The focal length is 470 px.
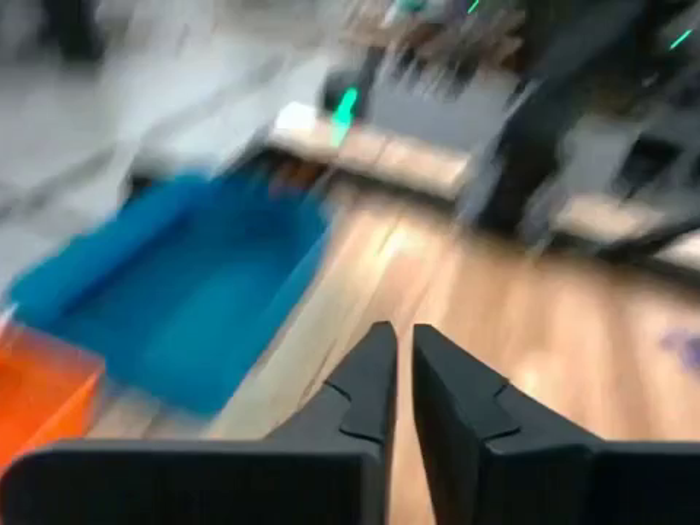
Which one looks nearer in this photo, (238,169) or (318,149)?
(238,169)

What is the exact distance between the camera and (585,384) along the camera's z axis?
451 millimetres

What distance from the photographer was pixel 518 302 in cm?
53.2

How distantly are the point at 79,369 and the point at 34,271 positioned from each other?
0.110 metres

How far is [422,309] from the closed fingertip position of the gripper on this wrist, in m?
0.399

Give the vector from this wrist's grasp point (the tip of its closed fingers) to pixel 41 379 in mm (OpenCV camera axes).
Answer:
(-237, 65, 237)

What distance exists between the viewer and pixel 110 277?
46.2 centimetres

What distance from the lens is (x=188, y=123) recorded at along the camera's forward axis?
106.54 inches

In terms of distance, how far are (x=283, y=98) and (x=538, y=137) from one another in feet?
9.478

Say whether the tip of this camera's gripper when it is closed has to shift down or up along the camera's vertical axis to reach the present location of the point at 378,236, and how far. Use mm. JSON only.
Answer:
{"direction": "up", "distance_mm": 52}

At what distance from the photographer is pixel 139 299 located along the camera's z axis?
459mm

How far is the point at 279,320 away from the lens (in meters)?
0.436

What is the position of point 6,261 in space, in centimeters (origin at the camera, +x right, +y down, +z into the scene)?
(-121.2, -0.3, 169.0)

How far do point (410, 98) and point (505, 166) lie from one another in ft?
3.262

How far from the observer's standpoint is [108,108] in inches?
107.18

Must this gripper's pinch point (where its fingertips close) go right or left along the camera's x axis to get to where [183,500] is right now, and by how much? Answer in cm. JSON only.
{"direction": "left", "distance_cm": 2.6}

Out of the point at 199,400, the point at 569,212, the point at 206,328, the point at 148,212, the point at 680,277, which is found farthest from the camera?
the point at 569,212

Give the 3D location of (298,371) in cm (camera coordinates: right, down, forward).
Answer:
(-4.6, 9.6, 42.0)

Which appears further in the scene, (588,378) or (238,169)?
(238,169)

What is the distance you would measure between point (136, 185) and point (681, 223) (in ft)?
2.156

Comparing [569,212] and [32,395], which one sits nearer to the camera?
[32,395]

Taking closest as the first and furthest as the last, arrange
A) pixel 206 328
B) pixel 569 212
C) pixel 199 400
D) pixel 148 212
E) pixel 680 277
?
pixel 199 400 < pixel 206 328 < pixel 148 212 < pixel 680 277 < pixel 569 212

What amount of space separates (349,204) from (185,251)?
22.6cm

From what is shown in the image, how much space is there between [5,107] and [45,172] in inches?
30.48

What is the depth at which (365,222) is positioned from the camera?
2.015ft

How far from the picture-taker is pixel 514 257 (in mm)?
600

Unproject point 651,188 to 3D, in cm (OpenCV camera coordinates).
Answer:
(112.4, -27.5, 171.7)
